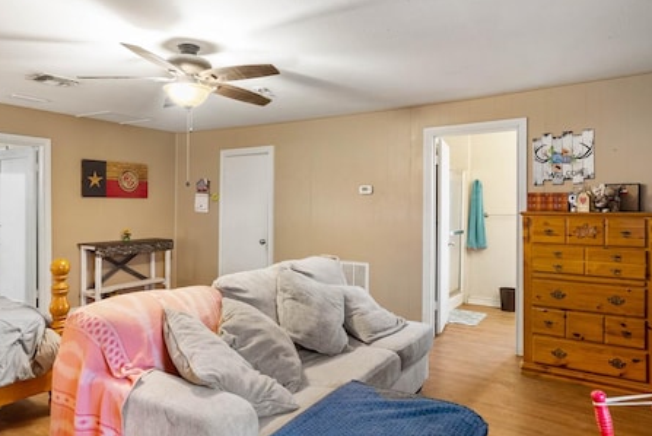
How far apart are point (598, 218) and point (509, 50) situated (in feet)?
4.73

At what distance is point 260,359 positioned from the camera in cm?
217

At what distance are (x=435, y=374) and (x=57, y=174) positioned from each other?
4.41 metres

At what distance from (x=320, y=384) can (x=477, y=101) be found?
319 cm

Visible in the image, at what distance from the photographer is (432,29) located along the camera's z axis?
2687 millimetres

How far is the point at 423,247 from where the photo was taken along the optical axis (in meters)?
4.68

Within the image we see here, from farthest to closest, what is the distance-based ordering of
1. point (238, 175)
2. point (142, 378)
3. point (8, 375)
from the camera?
point (238, 175)
point (8, 375)
point (142, 378)

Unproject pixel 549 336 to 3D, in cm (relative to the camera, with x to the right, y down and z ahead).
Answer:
(177, 94, 369)

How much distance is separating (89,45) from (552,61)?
319 cm

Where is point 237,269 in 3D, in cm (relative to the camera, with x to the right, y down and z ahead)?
(-118, 67, 588)

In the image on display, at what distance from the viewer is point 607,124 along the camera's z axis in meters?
3.78

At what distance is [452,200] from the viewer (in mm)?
6004

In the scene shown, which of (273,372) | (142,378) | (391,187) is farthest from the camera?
(391,187)

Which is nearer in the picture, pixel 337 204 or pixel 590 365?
pixel 590 365

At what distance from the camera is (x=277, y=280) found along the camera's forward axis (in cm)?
286

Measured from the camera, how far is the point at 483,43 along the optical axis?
292cm

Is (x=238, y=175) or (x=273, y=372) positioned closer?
(x=273, y=372)

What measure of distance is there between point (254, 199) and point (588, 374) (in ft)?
12.8

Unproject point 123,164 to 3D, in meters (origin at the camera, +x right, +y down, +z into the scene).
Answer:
(-2.57, -0.68, 5.57)

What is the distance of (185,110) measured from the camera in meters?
4.79

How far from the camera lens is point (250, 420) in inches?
64.5

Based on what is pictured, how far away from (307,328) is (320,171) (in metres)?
2.87

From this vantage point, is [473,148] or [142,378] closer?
[142,378]
